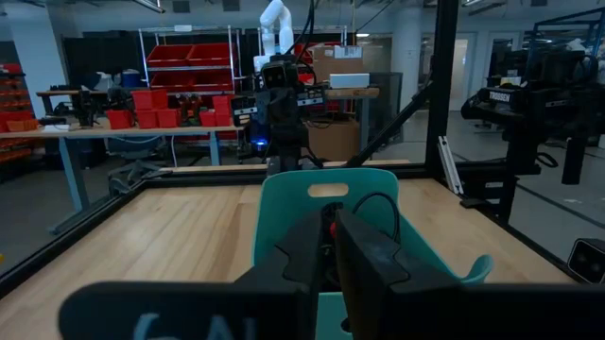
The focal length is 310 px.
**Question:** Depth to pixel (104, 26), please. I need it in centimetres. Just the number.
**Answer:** 455.7

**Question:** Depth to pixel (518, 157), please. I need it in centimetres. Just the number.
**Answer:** 78.8

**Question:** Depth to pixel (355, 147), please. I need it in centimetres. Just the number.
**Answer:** 256.6

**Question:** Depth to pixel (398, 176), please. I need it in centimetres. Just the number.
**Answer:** 79.7

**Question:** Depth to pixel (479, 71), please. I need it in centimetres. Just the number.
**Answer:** 472.4

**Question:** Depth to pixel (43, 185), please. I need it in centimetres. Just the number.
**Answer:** 351.1

